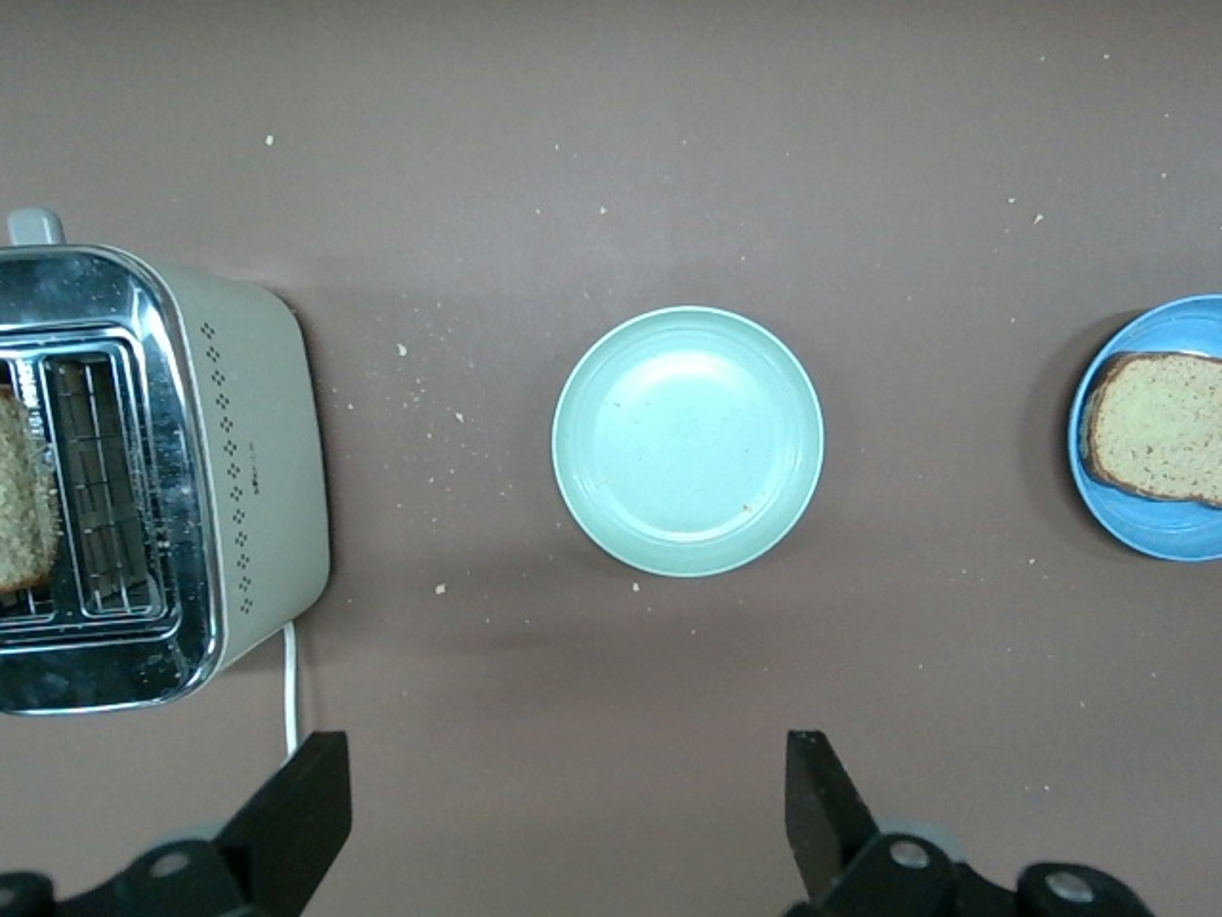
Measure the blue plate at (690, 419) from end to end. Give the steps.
True size ≈ 19.9 cm
Edge pixels: (687, 306), (687, 575)
Apparent size = 575 − 306 = 269 px
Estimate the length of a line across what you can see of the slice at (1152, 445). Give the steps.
True size ≈ 10.6 cm
Edge pixels: (1152, 354), (1152, 497)
Apparent size = 497 − 354 = 143 px
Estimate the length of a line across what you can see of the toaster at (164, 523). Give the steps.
True size ≈ 23.5 cm
Edge pixels: (164, 264), (164, 702)
Apparent size = 702 − 264 = 438 px
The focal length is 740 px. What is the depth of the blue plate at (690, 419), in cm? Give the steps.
Distance from the camera = focal length × true size / apparent size = 740 × 19.9 / 269 = 54.7 cm
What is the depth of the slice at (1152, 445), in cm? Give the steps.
Distance from the camera = focal length × true size / apparent size = 740 × 10.6 / 143 = 54.9 cm
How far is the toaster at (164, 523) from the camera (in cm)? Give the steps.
Distance from the camera = focal length × true size / apparent size = 740 × 23.5 / 438 = 39.7 cm
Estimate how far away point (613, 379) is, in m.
0.550
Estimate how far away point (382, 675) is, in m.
0.581
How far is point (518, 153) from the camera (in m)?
0.538
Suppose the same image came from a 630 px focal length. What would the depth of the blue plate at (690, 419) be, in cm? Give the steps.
Distance from the camera = focal length × true size / apparent size = 630 × 19.9 / 269 = 46.6 cm
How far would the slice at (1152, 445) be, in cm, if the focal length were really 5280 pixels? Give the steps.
Distance from the camera = focal length × true size / apparent size = 5280 × 10.6 / 143 = 391.4 cm
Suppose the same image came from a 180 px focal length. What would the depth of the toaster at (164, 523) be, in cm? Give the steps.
Distance from the camera = focal length × true size / apparent size = 180 × 23.5 / 438 = 9.7 cm
